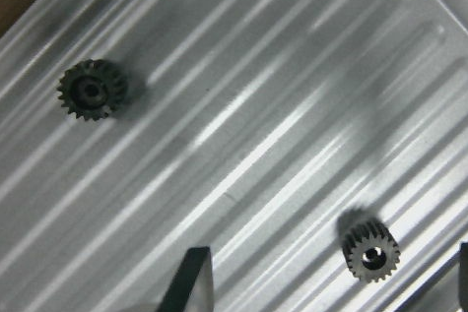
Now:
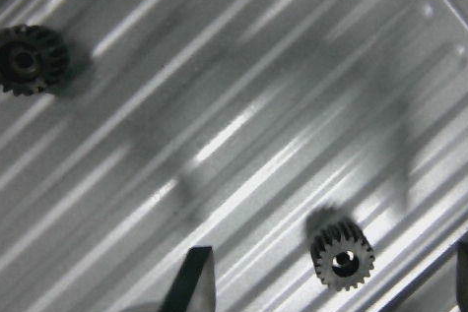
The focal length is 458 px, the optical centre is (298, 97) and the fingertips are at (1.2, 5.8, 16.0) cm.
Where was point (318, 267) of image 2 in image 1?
[350, 262]
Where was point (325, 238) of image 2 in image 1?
[355, 236]
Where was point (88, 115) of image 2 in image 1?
[145, 135]
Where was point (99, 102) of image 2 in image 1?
[153, 123]
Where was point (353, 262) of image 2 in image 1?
[381, 256]
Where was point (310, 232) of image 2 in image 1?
[342, 231]
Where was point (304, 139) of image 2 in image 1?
[334, 148]
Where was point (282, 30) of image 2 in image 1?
[311, 53]
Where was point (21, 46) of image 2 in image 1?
[89, 79]
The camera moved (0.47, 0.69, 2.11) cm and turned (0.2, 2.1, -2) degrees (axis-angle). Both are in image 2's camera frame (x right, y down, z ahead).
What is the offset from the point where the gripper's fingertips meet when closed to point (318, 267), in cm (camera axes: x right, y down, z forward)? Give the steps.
Same point in image 1: (350, 262)
Lens distortion: small
Without the rotation = (350, 262) rotated by (-0.2, -2.1, 2) degrees = (327, 265)
Shift in x = 327 - 318 = 9 px, too small to triangulate
Estimated depth: about 16.2 cm
Right of the camera = (x - centre x) * depth / focal length = (318 - 298) * 16.2 / 458 = 0.7 cm
Down from the camera = (y - centre y) * depth / focal length = (267 - 97) * 16.2 / 458 = 6.0 cm
Offset = (right, down, depth) - fingertips = (0.7, 6.0, 16.2) - (1.2, 5.8, 16.0) = (-0.5, 0.2, 0.2) cm
If I closed now, would that point be between the fingertips? yes
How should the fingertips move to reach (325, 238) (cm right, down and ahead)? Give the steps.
Same point in image 1: (355, 236)
Lens distortion: small
Without the rotation = (355, 236) rotated by (-0.2, -2.1, 2) degrees = (333, 239)
Shift in x = 333 - 325 = 8 px, too small to triangulate
Estimated depth: about 16.6 cm
Right of the camera = (x - centre x) * depth / focal length = (325 - 298) * 16.6 / 458 = 1.0 cm
Down from the camera = (y - centre y) * depth / focal length = (238 - 97) * 16.6 / 458 = 5.1 cm
Offset = (right, down, depth) - fingertips = (1.0, 5.1, 16.6) - (1.2, 5.8, 16.0) = (-0.2, -0.7, 0.6) cm
If I closed now, would that point be between the fingertips? maybe
